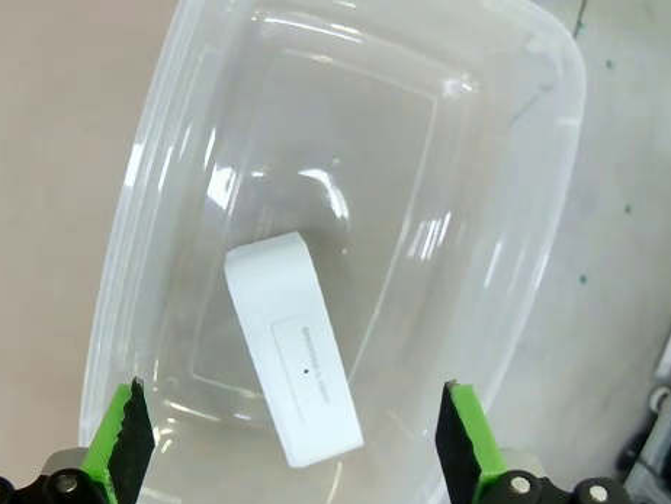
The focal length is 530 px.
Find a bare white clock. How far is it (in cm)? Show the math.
Location: (295, 347)
Opposite edges: (253, 362), (335, 337)
Apparent size = sqrt((335 - 253)^2 + (362 - 337)^2) = 86 px
True size: about 4.7 cm
Distance = focal length * true size / apparent size = 530 * 4.7 / 86 = 29.0 cm
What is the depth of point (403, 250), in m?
0.352
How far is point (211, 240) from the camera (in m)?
0.349
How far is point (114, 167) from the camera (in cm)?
33.9
